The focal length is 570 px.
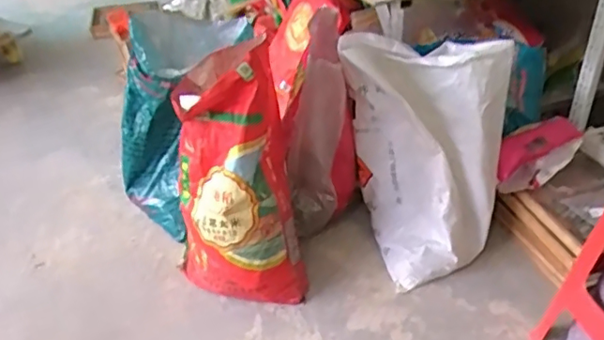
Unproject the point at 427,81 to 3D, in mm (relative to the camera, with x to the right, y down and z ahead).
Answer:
(306, -216, 1399)

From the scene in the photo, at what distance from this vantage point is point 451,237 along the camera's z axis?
1555 millimetres

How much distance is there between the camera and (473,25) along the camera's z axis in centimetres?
190.5

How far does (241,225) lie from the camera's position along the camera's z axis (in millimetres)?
1368

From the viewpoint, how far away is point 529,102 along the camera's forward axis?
1.768 meters

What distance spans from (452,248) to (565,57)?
96.9cm

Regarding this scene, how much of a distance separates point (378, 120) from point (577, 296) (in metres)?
0.616

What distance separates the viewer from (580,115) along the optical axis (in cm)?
170.6

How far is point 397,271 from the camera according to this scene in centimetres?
156.9

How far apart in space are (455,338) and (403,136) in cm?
51.7

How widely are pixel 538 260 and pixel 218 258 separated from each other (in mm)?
861

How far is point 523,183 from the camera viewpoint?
1592 mm

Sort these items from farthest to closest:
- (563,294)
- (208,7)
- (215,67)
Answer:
(208,7), (215,67), (563,294)

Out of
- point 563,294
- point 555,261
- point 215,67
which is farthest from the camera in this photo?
point 555,261

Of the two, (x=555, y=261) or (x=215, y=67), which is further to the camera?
(x=555, y=261)

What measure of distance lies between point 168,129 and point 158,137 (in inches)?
1.58

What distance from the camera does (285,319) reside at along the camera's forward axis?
147.9 cm

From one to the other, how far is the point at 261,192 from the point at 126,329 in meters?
0.561

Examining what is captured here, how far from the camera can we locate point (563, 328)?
135.2 cm

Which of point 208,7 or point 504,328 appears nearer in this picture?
point 504,328

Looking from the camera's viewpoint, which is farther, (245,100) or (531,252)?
(531,252)

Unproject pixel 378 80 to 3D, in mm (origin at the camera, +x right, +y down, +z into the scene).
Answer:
(189, -221, 1414)

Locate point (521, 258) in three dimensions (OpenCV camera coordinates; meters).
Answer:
(0.604, 0.243, 1.573)
